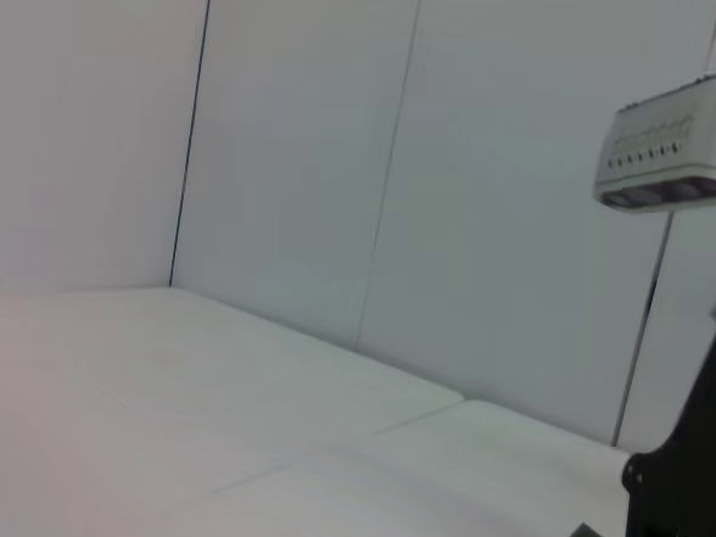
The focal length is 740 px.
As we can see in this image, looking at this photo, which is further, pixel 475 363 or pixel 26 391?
pixel 475 363

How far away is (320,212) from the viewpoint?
1052mm

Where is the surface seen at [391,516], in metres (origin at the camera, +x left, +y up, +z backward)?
(-0.026, -0.194, -0.578)

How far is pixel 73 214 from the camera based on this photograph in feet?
3.379

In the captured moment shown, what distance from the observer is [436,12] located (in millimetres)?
940

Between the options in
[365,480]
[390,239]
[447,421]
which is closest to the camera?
[365,480]

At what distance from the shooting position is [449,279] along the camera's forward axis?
37.32 inches

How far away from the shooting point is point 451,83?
934mm

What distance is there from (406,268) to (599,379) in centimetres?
28.1

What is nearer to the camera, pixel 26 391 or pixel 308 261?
pixel 26 391

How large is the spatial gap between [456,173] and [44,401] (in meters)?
0.539

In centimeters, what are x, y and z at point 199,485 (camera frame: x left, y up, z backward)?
(12.2, -16.7, -57.3)

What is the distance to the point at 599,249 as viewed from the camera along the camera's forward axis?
2.762 ft

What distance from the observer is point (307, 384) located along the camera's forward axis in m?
0.858

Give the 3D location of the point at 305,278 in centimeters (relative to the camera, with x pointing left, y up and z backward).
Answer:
(7.7, -1.4, -107.3)

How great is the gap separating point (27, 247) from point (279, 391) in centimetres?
41.9

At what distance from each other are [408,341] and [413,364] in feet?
0.103

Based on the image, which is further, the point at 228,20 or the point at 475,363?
the point at 228,20

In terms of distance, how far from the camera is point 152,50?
42.10 inches

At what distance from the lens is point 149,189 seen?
112.2 cm

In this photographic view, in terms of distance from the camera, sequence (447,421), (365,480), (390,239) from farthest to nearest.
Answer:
1. (390,239)
2. (447,421)
3. (365,480)

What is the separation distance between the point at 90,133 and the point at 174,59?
0.177 meters

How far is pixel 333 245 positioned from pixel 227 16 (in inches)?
15.26
